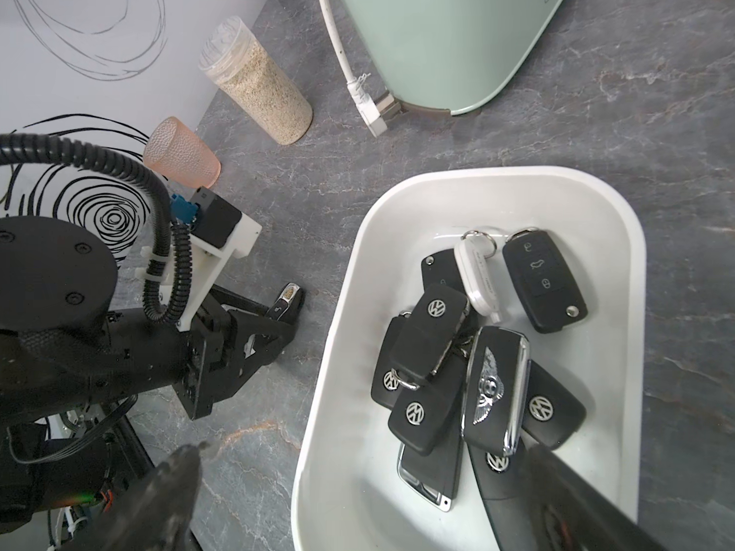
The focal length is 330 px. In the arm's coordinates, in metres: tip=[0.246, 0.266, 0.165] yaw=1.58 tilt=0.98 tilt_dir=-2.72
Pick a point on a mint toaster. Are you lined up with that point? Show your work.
Mint toaster: at (438, 34)
Where the gripper would land if lowered vertically: (474, 433)
Offset right in the image: about 0.018 m (as if seen from straight overhead; perspective puts the point's pixel left of the landing spot)
Offset up in the image: about 0.243 m
Image right, in the arm's axes = (cos(yaw), sin(yaw)) = (cos(1.58), sin(1.58)) = (-0.009, 1.000)
Image up, in the arm's axes = (-sin(yaw), cos(yaw)) = (-1.000, -0.009)
Move = offset right * image right + offset up * image up = 0.018 * (-0.009, 1.000) + 0.243 * (-1.000, -0.009) = (-0.243, 0.016) m
New position = tip + move = (0.246, 0.266) + (-0.243, 0.016) = (0.003, 0.282) m
Distance to move = sqrt((-0.243)^2 + 0.016^2) = 0.244 m
Lined up (within 0.02 m)? 0.244 >= 0.02, so no
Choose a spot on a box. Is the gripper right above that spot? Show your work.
Box: at (637, 277)
Where the gripper would land if lowered vertically: (474, 433)
Offset right in the image: about 0.090 m
Offset up in the image: about 0.064 m
Image right, in the arm's axes = (cos(yaw), sin(yaw)) = (cos(1.58), sin(1.58)) = (-0.009, 1.000)
Image up, in the arm's axes = (-sin(yaw), cos(yaw)) = (-1.000, -0.009)
Move = offset right * image right + offset up * image up = 0.090 * (-0.009, 1.000) + 0.064 * (-1.000, -0.009) = (-0.065, 0.089) m
New position = tip + move = (0.246, 0.266) + (-0.065, 0.089) = (0.181, 0.355) m
Distance to move = sqrt((-0.065)^2 + 0.089^2) = 0.110 m
Lined up (within 0.02 m)? 0.110 >= 0.02, so no
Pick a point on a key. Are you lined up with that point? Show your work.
Key: at (286, 300)
Where the gripper would land if lowered vertically: (474, 433)
Offset right in the image: about -0.177 m
Offset up in the image: about 0.107 m
Image right, in the arm's axes = (cos(yaw), sin(yaw)) = (cos(1.58), sin(1.58)) = (-0.009, 1.000)
Image up, in the arm's axes = (-sin(yaw), cos(yaw)) = (-1.000, -0.009)
Move = offset right * image right + offset up * image up = -0.177 * (-0.009, 1.000) + 0.107 * (-1.000, -0.009) = (-0.105, -0.178) m
New position = tip + move = (0.246, 0.266) + (-0.105, -0.178) = (0.141, 0.088) m
Distance to move = sqrt((-0.105)^2 + (-0.178)^2) = 0.207 m
Lined up (within 0.02 m)? 0.207 >= 0.02, so no
